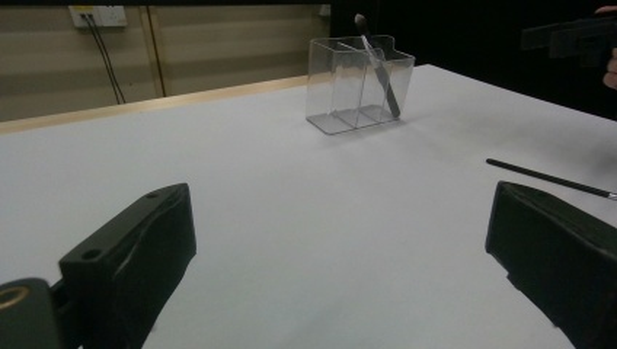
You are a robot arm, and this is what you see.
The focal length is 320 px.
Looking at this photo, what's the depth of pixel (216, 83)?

62 in

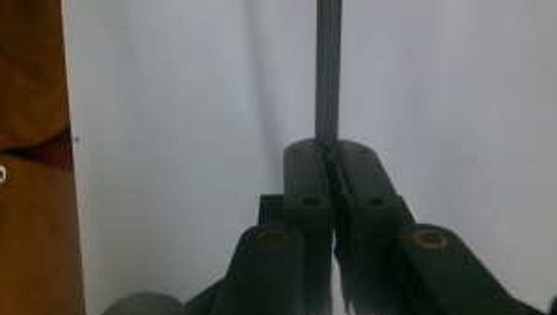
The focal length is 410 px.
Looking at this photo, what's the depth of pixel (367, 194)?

3 in

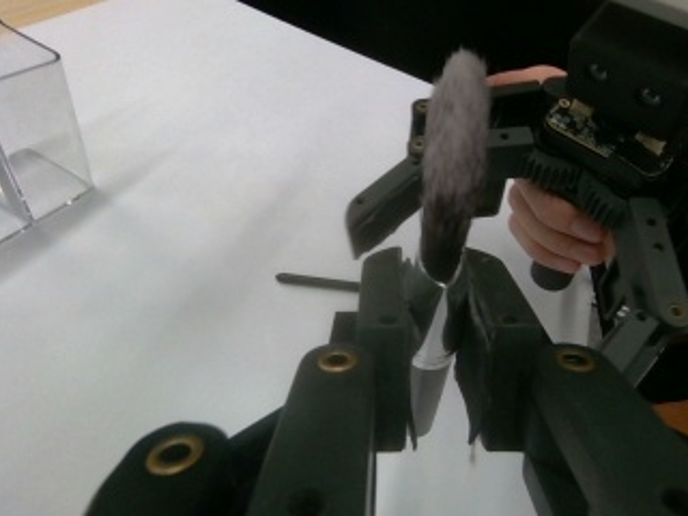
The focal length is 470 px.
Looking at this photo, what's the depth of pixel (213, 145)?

14 in

